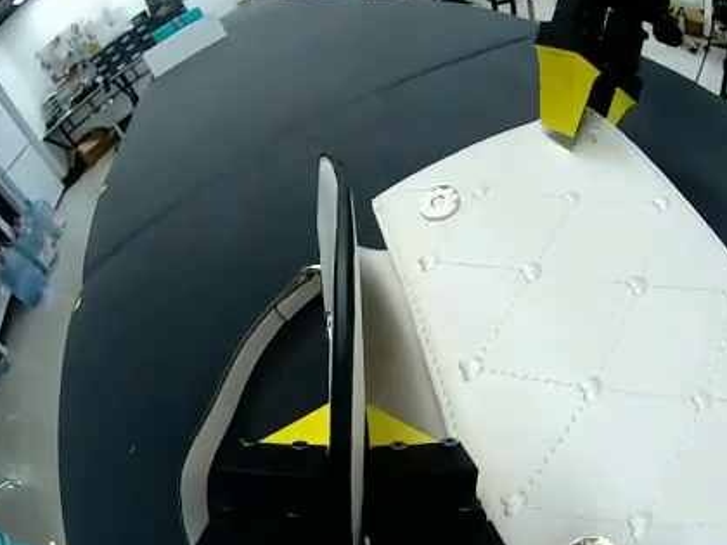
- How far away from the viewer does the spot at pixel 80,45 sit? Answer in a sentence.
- Seen from the camera, the spot at pixel 80,45 lies at a depth of 297.8 centimetres.
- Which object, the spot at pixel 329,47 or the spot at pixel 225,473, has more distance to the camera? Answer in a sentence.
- Depth comparison of the spot at pixel 329,47 and the spot at pixel 225,473: the farther is the spot at pixel 329,47.
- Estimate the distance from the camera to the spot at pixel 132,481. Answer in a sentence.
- Relative to the camera, the spot at pixel 132,481 sits at a depth of 16.9 centimetres.
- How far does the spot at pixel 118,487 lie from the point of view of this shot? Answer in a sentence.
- The depth of the spot at pixel 118,487 is 16.8 centimetres.
